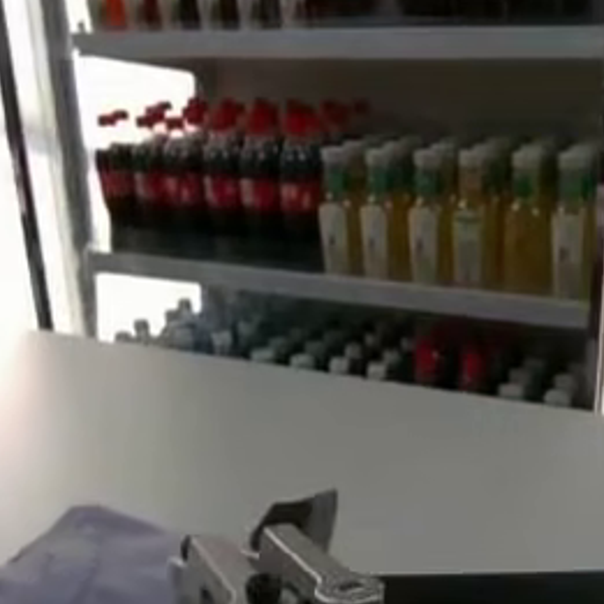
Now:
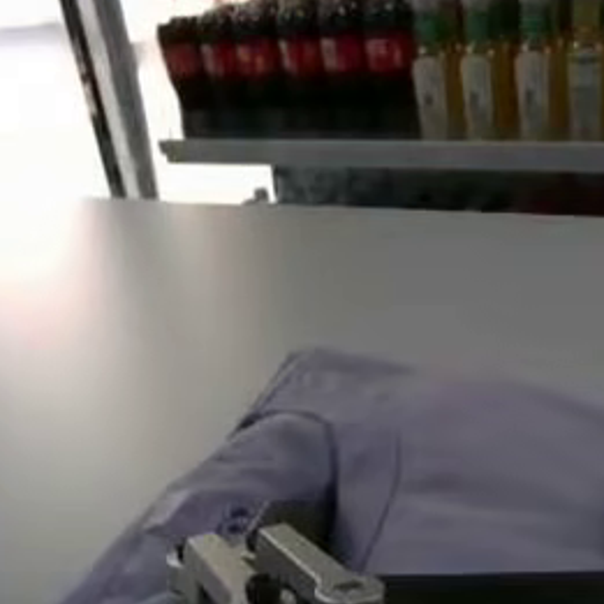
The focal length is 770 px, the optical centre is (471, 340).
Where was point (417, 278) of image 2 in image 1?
[225, 432]
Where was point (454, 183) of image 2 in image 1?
[361, 310]
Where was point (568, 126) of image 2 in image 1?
[452, 274]
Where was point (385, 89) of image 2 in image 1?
[293, 226]
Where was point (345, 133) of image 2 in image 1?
[257, 261]
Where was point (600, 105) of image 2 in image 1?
[480, 259]
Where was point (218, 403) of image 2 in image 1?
[14, 537]
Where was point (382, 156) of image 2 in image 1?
[287, 285]
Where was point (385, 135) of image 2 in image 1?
[292, 265]
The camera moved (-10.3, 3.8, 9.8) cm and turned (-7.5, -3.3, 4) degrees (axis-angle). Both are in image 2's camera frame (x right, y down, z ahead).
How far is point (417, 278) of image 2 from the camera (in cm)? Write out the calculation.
Match in image 1: (225, 432)
Lens distortion: small
Without the rotation = (225, 432) rotated by (7.5, 3.3, -4) degrees = (278, 345)
Disparity in x = 278 - 417 = -139 px
Pixels from centre = 278 - 471 = -193 px
Depth = (focal length * move right - pixels from centre * move ahead) / disparity = (770 * (-10.3) - (-193) * 9.8) / (-139) = (-7931 - (-1891.4)) / (-139) = -6039.6 / (-139) = 43.5 cm
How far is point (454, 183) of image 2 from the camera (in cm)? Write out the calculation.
Match in image 1: (361, 310)
Lens distortion: small
Without the rotation = (361, 310) rotated by (7.5, 3.3, -4) degrees = (399, 215)
Disparity in x = 399 - 454 = -55 px
Pixels from centre = 399 - 471 = -72 px
Depth = (focal length * move right - pixels from centre * move ahead) / disparity = (770 * (-10.3) - (-72) * 9.8) / (-55) = (-7931 - (-705.6)) / (-55) = -7225.4 / (-55) = 131.4 cm
